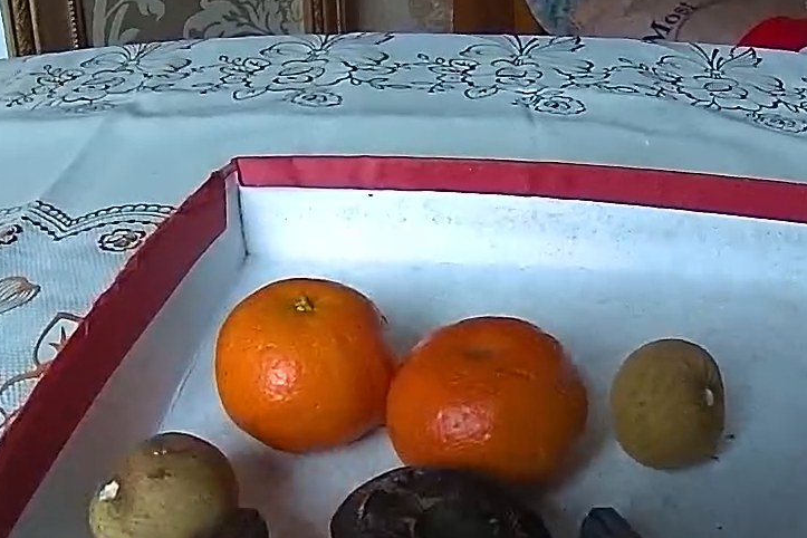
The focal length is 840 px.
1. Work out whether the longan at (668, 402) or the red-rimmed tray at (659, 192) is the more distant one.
The red-rimmed tray
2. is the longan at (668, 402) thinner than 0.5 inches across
Nope
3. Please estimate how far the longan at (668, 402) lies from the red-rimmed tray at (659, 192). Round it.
10 centimeters
